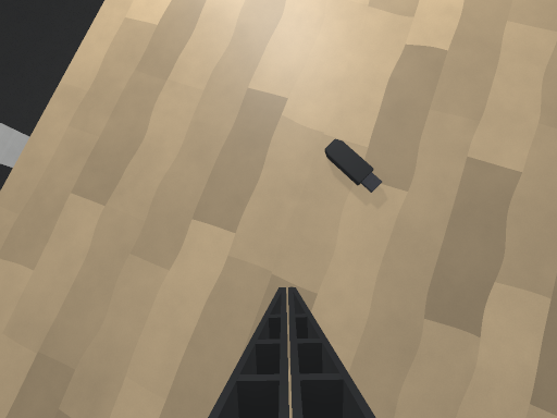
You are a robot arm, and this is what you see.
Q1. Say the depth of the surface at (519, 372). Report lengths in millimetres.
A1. 208 millimetres

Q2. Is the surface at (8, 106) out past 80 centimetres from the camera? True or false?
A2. true

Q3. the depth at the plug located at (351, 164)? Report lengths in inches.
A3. 9.6 inches

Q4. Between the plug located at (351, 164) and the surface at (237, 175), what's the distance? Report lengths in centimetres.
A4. 9.9 centimetres

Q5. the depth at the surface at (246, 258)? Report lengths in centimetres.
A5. 24.7 centimetres

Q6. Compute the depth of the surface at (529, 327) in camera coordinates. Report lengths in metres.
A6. 0.213 metres

